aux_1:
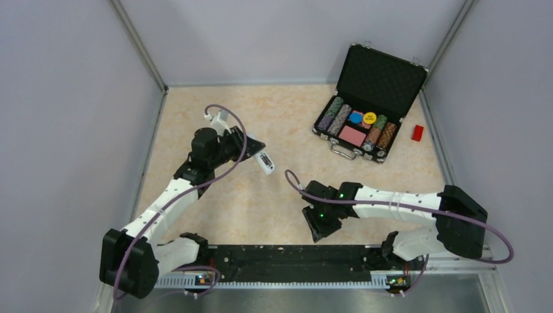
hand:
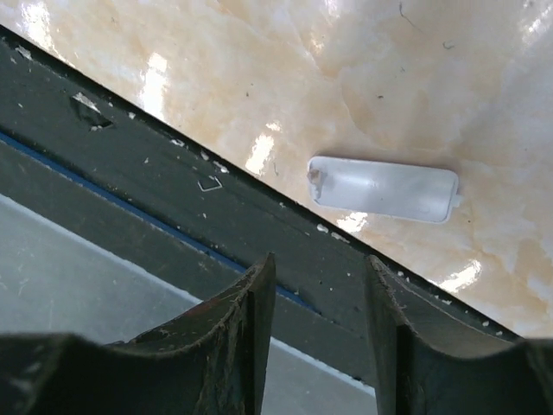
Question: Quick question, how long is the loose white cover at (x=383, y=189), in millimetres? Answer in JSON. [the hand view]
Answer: {"answer_mm": 64}

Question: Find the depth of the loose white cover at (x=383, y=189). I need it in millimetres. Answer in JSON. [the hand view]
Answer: {"answer_mm": 157}

